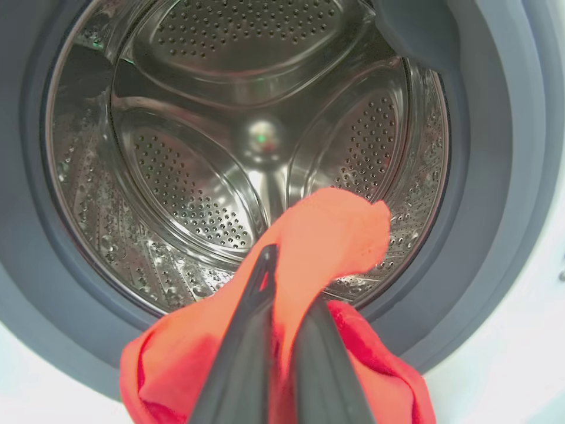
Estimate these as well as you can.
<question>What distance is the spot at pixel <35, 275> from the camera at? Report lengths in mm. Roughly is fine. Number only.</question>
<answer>220</answer>
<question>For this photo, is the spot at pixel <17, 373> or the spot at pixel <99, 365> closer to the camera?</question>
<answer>spot at pixel <17, 373></answer>
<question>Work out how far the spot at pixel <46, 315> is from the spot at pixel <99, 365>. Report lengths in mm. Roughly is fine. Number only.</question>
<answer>55</answer>
